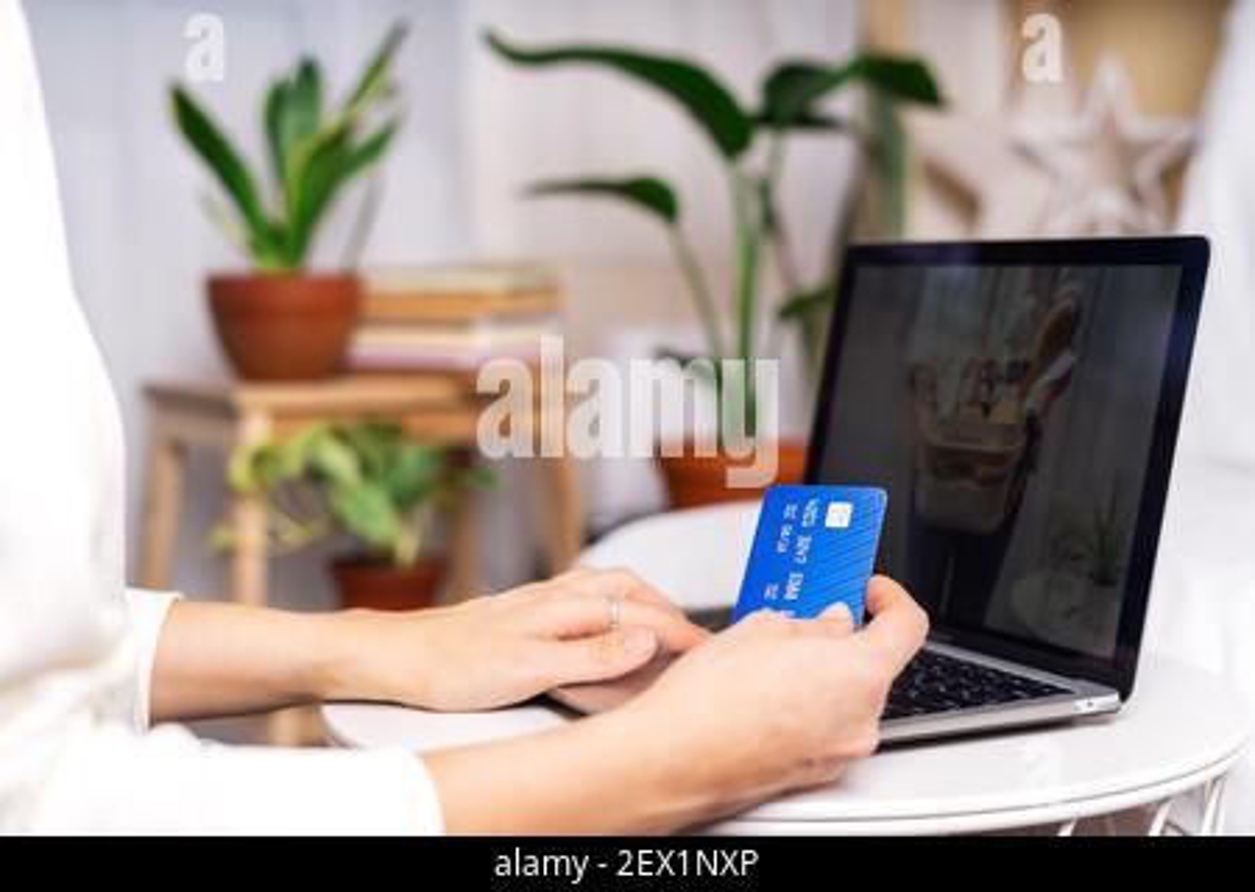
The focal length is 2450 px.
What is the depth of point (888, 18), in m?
2.856
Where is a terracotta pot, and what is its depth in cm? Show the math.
Pixel: (285, 321)
Endpoints: (216, 321), (355, 324)
Span in pixels = √((355 - 216)² + (324 - 321)²) = 139 px
Real span ≈ 13.7 cm
Depth = focal length · real span / span in pixels = 2450 · 13.7 / 139 = 241.5 cm
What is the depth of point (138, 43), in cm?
257.0
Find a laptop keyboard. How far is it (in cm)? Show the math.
Pixel: (932, 678)
Endpoints: (690, 617), (1069, 692)
Span in pixels = √((1069 - 690)² + (692 - 617)²) = 386 px
Real span ≈ 17.8 cm
Depth = focal length · real span / span in pixels = 2450 · 17.8 / 386 = 113.0 cm
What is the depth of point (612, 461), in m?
2.934
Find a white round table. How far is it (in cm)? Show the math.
Pixel: (952, 776)
Endpoints: (333, 734), (1228, 767)
Span in pixels = √((1228 - 333)² + (767 - 734)²) = 896 px
Real span ≈ 38.3 cm
Depth = focal length · real span / span in pixels = 2450 · 38.3 / 896 = 104.7 cm
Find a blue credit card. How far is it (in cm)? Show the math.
Pixel: (812, 550)
Endpoints: (734, 620), (877, 489)
Span in pixels = √((877 - 734)² + (620 - 489)²) = 194 px
Real span ≈ 8.6 cm
Depth = focal length · real span / span in pixels = 2450 · 8.6 / 194 = 108.6 cm
